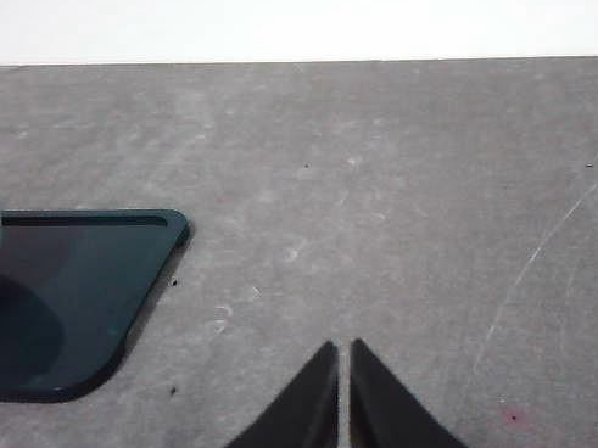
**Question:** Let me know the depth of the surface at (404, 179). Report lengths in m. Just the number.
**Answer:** 0.422

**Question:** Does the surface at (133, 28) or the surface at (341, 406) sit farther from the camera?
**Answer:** surface at (133, 28)

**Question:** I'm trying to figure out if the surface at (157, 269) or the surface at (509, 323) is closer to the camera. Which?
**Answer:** surface at (509, 323)

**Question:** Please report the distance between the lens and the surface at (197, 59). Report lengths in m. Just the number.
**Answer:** 0.713

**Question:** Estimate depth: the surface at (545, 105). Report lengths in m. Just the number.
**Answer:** 0.523

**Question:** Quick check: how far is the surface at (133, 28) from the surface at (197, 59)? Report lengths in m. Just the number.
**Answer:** 0.084

